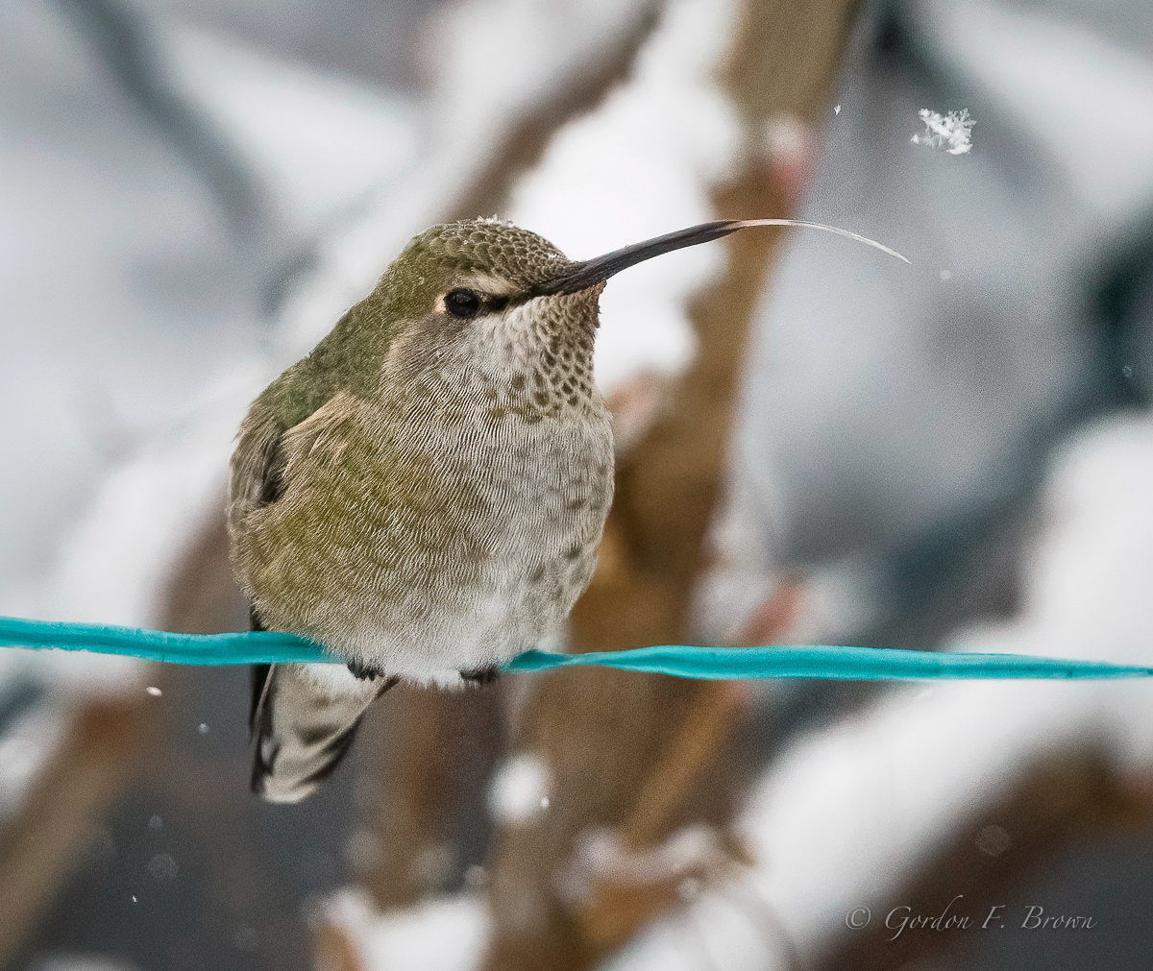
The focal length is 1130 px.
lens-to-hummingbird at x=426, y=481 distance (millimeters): 117
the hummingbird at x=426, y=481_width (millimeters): 39
